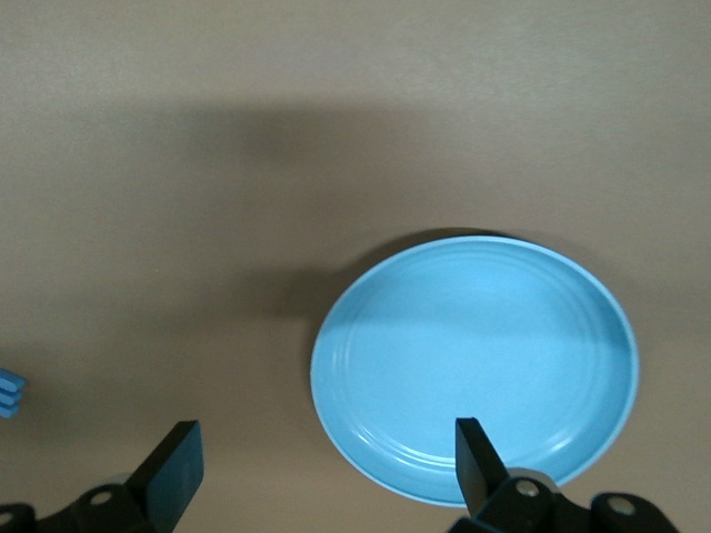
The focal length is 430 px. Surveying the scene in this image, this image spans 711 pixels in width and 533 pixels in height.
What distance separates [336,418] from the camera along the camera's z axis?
0.287 metres

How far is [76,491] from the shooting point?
1.194 feet

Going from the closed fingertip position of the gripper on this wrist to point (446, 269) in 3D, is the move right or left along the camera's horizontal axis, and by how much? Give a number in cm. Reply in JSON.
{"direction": "right", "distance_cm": 6.3}

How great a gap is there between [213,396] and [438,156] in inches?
9.06

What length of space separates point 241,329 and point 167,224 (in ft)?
0.273

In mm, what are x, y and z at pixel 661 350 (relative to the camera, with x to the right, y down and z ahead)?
(191, 52, 268)

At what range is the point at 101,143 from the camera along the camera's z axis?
0.255 metres

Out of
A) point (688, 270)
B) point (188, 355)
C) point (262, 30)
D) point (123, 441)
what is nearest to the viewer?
point (262, 30)

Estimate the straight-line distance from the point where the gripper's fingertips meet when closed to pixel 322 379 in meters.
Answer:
0.112

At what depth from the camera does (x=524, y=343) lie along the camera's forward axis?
0.270m

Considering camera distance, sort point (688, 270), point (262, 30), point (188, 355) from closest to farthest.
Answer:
point (262, 30), point (688, 270), point (188, 355)

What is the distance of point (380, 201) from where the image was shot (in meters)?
0.252

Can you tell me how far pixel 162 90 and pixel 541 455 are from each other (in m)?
0.332

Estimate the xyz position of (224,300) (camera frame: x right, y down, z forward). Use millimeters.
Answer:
(-88, 21, 285)

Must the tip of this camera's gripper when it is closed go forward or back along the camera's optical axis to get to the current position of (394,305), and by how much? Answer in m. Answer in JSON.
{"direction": "forward", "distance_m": 0.105}

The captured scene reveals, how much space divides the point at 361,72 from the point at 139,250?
0.178 metres

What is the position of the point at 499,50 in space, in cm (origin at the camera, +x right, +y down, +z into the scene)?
(7.2, -11.2, 21.9)

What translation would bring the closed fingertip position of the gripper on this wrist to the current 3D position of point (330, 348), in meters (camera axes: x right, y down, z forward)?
(-0.007, -0.010, 0.106)

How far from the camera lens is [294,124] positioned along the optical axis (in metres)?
0.241

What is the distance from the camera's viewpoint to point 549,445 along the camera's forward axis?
0.947 ft

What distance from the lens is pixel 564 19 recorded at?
0.694 feet

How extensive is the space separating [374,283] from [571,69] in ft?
0.504

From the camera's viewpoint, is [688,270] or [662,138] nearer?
[662,138]

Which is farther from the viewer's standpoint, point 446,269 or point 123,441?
point 123,441

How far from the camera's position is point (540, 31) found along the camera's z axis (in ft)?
0.703

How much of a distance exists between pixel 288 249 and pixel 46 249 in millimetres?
166

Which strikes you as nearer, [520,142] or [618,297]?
[520,142]
